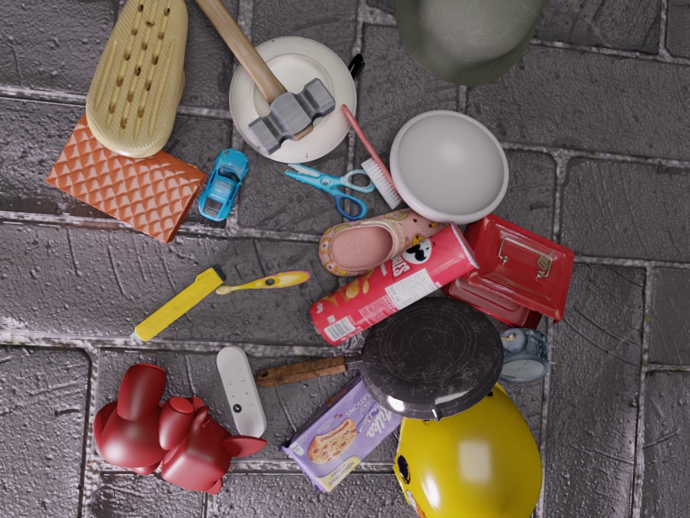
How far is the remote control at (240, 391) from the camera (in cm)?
99.7
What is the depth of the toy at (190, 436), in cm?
93.5
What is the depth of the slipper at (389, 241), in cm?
101.7
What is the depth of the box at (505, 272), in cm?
105.4
